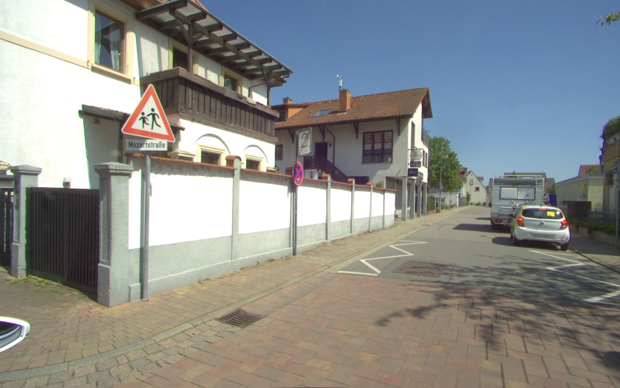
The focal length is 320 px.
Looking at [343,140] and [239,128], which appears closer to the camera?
[239,128]

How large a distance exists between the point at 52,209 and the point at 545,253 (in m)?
12.9

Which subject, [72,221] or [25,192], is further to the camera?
[25,192]

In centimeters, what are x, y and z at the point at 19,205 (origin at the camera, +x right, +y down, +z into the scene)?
(-594, 11, 648)

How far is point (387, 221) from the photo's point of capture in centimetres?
1708

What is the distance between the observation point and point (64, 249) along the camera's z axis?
5.22 meters

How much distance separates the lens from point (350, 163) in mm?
23693

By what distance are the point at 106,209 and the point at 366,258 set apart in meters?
6.32

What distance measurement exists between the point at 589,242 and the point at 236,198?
15.1 m

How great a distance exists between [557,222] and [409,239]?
5.00 metres

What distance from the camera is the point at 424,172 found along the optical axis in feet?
91.5

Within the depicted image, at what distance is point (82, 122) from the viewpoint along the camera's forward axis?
7.71 metres

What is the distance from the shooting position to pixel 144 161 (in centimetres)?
920

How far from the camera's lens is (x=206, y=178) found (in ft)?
18.9

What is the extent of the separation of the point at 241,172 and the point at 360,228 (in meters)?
7.85

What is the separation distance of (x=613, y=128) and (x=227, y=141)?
77.6 ft

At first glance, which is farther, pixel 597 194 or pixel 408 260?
pixel 597 194

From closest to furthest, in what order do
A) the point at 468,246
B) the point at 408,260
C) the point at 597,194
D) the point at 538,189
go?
the point at 408,260
the point at 468,246
the point at 538,189
the point at 597,194

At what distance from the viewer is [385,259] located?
862cm

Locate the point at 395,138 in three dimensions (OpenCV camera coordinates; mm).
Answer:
(5927, -4135, 22127)

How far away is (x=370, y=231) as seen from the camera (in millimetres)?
14265

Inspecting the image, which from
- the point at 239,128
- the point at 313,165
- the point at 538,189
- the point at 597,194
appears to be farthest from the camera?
the point at 597,194

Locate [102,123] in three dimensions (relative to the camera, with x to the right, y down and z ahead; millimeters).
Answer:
(-5343, -1878, 8146)
